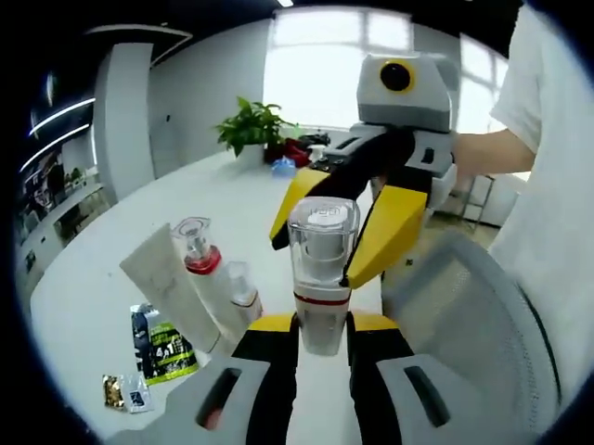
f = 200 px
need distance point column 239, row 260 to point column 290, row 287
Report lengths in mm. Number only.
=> 127
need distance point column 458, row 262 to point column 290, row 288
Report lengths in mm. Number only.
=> 261
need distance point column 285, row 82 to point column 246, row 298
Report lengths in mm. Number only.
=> 2383
